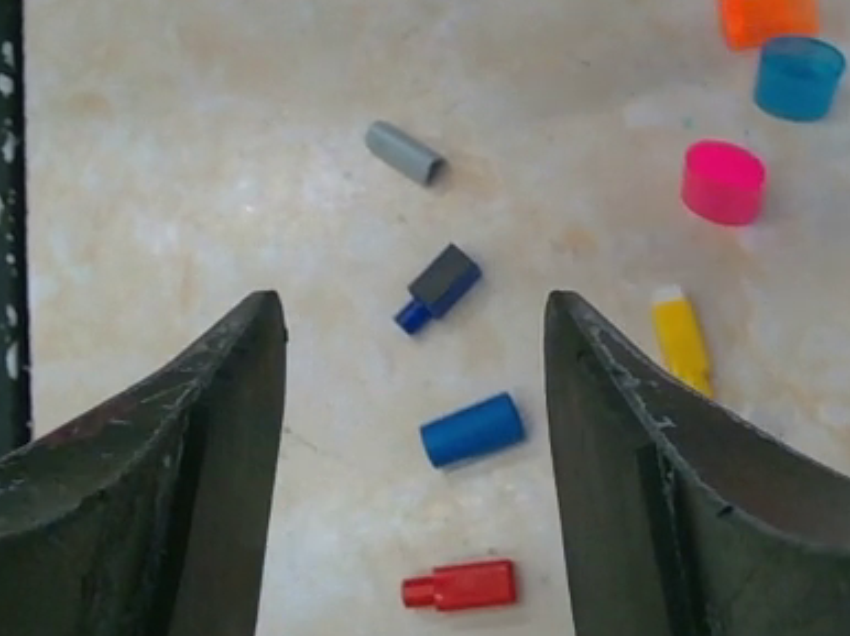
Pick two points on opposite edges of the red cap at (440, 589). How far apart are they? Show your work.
Real span: about 3.4 cm
Opposite edges: (401, 594), (513, 580)
Span in pixels = sqrt((513 - 401)^2 + (594 - 580)^2) = 113 px
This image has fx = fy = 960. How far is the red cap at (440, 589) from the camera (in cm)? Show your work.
Distance = focal length * real span / span in pixels = 960 * 3.4 / 113 = 28.9 cm
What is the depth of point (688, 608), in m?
0.069
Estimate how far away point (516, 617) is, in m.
0.289
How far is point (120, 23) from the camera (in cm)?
41.5
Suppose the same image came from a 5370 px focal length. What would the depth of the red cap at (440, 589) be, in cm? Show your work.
Distance = focal length * real span / span in pixels = 5370 * 3.4 / 113 = 161.6 cm
